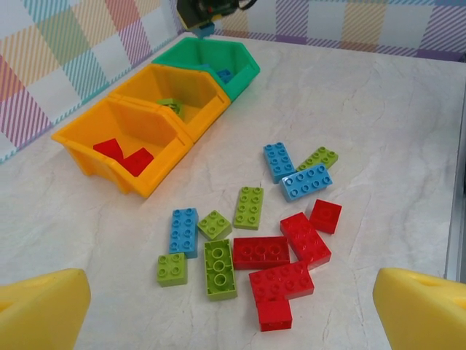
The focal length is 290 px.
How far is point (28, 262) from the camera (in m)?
0.383
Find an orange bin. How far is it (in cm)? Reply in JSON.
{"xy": [148, 127], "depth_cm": 48.0}
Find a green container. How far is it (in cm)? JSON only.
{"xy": [193, 52], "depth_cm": 63.1}
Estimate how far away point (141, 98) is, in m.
0.557
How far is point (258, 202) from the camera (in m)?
0.387
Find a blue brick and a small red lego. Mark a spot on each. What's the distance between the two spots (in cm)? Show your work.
Blue brick: pixel (280, 165), depth: about 41.4 cm
Small red lego: pixel (324, 218), depth: about 34.6 cm
Gap in the image plane: about 7.7 cm
Depth gap = 41.4 - 34.6 = 6.8 cm
Total distance = sqrt(gap in the image plane^2 + depth gap^2) = sqrt(7.7^2 + 6.8^2) = 10.3 cm
